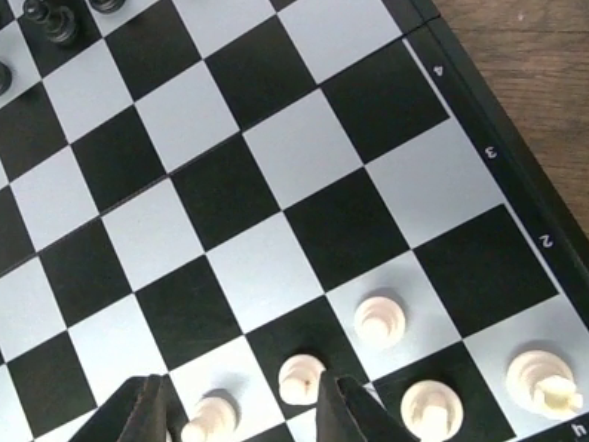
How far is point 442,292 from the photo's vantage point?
7.46 inches

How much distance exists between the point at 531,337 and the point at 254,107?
0.116 metres

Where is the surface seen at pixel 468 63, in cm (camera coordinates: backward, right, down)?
(-19.4, 5.6, -5.2)

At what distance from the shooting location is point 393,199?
0.195 metres

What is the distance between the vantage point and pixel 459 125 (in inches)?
7.58

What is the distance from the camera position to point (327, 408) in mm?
91

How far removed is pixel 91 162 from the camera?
0.218 metres

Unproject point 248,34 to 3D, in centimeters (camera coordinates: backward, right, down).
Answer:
(-20.9, -1.7, -6.8)

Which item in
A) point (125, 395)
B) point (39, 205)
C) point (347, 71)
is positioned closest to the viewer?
point (125, 395)

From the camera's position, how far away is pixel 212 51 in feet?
0.693

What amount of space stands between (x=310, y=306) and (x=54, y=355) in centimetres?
10.2

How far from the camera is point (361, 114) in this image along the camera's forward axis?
0.652 ft

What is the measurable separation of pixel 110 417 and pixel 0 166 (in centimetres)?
18.6

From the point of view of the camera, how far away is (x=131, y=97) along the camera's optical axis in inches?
8.52

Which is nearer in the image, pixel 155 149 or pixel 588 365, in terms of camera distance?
pixel 588 365

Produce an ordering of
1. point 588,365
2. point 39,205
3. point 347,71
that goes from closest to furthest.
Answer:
point 588,365 → point 347,71 → point 39,205

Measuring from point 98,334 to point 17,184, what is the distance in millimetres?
70

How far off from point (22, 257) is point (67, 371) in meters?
0.049

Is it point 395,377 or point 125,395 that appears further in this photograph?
point 395,377

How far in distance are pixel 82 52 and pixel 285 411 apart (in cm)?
15.7

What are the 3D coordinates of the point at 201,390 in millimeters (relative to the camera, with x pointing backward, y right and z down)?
(-202, -33, 59)

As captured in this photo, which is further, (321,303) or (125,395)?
(321,303)

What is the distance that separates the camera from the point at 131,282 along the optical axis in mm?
211
